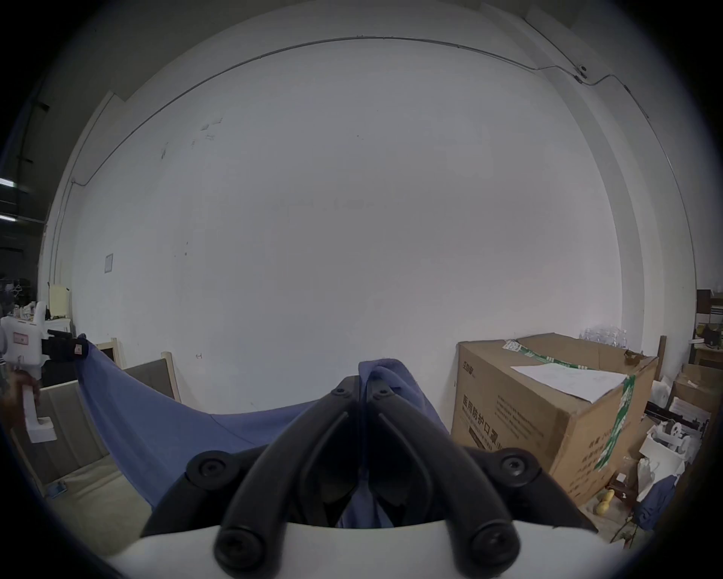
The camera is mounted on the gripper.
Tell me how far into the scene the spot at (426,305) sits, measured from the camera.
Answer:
0.817 m
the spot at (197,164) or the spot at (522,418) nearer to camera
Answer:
The spot at (522,418)
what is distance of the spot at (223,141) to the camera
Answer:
0.913 m
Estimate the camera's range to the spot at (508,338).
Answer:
0.784 m
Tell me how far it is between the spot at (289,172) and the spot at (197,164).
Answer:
0.719 m
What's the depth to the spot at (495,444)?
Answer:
0.417 m
